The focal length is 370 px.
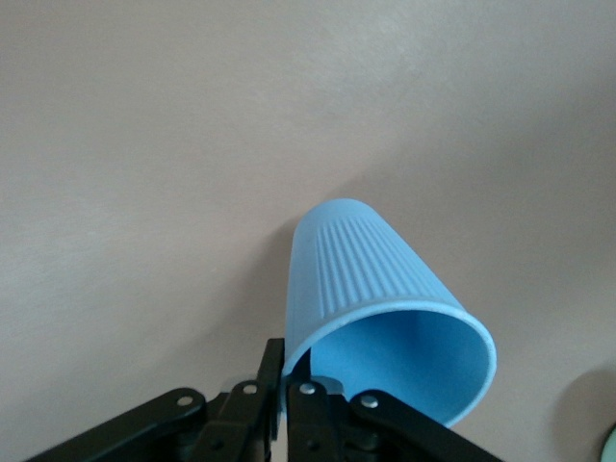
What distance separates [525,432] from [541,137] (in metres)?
0.248

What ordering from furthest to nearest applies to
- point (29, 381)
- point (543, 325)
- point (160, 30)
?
point (543, 325), point (29, 381), point (160, 30)

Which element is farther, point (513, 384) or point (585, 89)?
point (513, 384)

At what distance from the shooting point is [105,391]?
10.05 inches

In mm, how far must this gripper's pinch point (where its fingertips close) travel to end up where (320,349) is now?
30

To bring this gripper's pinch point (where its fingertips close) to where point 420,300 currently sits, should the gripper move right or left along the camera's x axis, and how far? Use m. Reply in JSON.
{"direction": "right", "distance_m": 0.045}

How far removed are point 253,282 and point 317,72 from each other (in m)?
0.147

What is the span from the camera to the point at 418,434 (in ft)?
0.319

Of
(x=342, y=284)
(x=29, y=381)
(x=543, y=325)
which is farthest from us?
(x=543, y=325)

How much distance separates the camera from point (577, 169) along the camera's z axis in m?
0.285

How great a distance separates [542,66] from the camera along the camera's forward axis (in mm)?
266

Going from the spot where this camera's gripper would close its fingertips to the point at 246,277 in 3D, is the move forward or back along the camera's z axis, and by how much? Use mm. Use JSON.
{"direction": "forward", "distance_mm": 96}

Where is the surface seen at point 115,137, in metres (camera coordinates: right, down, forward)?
(-0.123, -0.061, 0.232)

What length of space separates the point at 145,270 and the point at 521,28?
0.308 meters

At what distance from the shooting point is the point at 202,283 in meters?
0.255

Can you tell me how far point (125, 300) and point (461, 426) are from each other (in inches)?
11.06

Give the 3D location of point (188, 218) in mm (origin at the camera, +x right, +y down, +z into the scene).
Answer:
(-82, -11, 247)

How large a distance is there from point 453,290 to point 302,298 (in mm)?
179

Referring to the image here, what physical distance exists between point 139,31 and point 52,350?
0.213 meters

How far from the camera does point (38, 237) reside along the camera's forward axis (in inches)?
9.20

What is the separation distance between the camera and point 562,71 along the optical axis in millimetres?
269

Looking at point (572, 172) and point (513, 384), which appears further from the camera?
point (513, 384)

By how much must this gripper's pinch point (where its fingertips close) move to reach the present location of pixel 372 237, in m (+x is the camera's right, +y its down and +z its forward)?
(0.039, -0.061, 0.010)

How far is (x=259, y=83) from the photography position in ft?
0.780

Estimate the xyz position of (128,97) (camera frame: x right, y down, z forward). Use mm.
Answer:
(-113, -85, 230)

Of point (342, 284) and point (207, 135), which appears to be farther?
point (207, 135)

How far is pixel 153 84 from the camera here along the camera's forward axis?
0.757 feet
